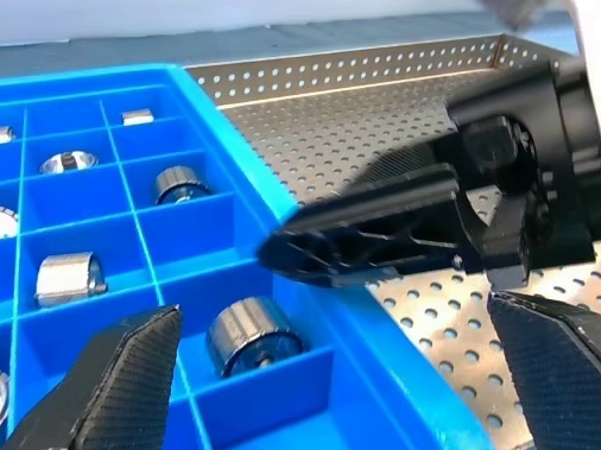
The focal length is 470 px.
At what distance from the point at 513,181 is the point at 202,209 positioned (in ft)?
0.513

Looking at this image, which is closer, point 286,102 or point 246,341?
point 246,341

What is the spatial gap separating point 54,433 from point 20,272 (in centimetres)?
16.4

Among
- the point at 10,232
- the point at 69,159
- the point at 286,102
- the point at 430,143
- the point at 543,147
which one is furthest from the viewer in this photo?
the point at 286,102

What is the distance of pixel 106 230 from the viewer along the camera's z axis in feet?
0.758

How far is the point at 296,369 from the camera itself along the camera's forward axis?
0.161 metres

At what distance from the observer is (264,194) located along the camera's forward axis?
0.715ft

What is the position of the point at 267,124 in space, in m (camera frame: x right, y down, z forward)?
(-0.031, -0.095, 0.450)

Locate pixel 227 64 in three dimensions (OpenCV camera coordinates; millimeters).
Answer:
(-72, -159, 472)

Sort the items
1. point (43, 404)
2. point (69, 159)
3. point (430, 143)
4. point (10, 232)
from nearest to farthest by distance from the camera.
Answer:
1. point (43, 404)
2. point (430, 143)
3. point (10, 232)
4. point (69, 159)

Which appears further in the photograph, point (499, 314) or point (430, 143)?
point (430, 143)

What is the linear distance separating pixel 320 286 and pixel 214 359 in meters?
0.055

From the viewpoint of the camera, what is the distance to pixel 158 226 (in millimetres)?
242

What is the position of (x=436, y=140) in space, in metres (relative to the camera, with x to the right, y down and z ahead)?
(0.049, -0.031, 0.174)

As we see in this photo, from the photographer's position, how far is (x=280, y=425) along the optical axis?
173 millimetres

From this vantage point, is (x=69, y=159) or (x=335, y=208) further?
(x=69, y=159)

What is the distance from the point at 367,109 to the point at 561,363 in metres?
0.435

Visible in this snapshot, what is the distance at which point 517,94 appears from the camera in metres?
0.136

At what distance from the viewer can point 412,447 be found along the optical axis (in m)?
0.132

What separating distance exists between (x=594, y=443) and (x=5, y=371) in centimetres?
19.2

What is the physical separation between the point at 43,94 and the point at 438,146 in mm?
309

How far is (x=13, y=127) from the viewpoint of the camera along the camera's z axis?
1.114ft

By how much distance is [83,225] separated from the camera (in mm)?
225
